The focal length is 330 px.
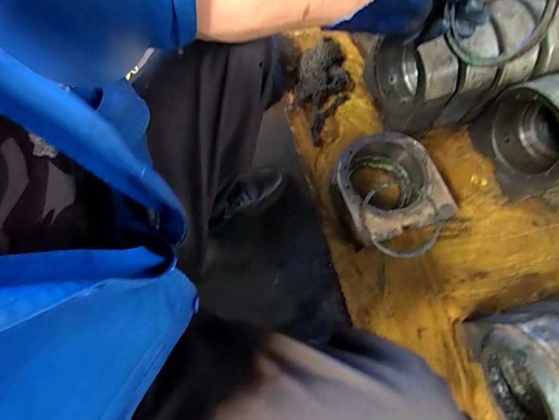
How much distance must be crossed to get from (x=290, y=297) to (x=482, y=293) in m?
0.458

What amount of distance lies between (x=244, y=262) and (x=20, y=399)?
58.7 cm

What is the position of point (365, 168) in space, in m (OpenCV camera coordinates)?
(0.225, -0.109, 0.866)

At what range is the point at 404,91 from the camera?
88.2cm

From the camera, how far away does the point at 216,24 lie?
0.353 metres

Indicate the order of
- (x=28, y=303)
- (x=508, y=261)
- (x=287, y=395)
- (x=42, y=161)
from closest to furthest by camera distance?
(x=28, y=303)
(x=42, y=161)
(x=287, y=395)
(x=508, y=261)

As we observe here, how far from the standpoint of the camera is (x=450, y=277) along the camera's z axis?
79.4 cm

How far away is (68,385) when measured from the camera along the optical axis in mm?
251

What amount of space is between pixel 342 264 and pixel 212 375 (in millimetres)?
495

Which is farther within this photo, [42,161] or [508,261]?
[508,261]

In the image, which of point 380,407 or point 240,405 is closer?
point 380,407

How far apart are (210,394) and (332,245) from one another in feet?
1.749

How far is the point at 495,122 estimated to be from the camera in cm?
82.9

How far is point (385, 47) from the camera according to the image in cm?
86.2

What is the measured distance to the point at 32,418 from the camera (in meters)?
0.228

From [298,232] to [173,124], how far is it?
1.562 feet

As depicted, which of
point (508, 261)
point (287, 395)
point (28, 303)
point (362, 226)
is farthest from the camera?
point (508, 261)

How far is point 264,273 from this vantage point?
0.791 m

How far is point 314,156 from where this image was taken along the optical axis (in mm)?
891

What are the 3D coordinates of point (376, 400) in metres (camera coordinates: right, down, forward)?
(0.079, 0.156, 0.271)

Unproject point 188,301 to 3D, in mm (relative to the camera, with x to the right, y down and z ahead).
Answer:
(-110, 111, 398)

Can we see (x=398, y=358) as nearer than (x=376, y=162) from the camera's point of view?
Yes

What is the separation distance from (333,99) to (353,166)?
8.98 inches
